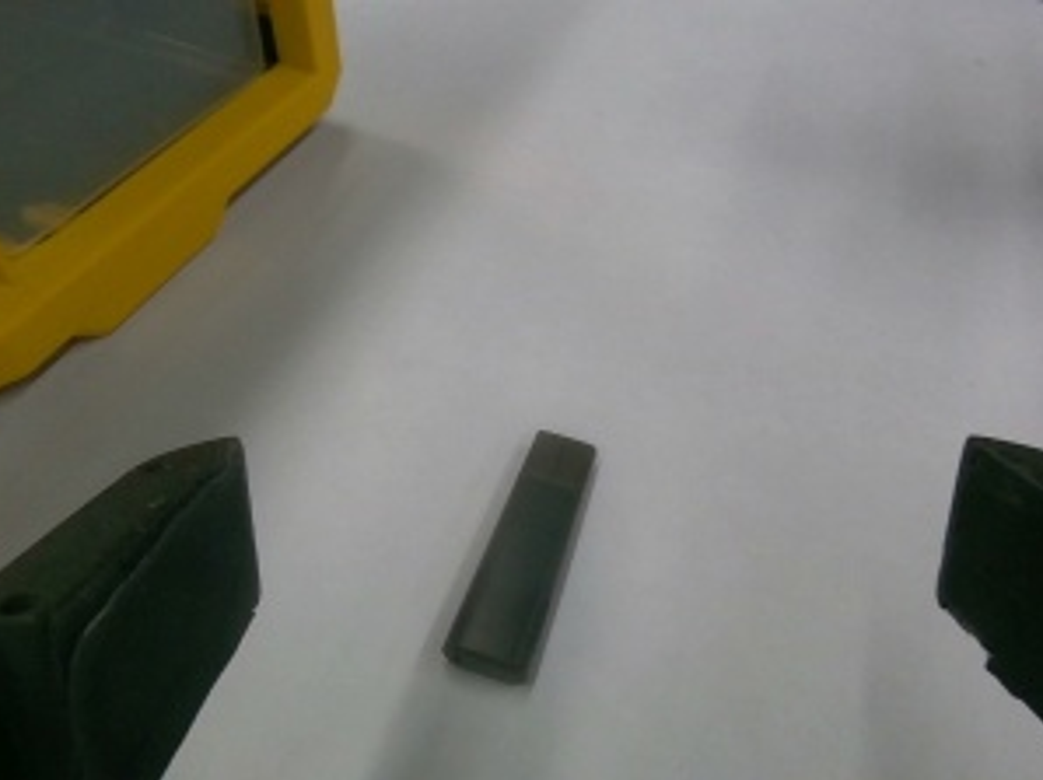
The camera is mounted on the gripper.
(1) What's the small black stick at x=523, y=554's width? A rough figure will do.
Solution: Around 2 cm across.
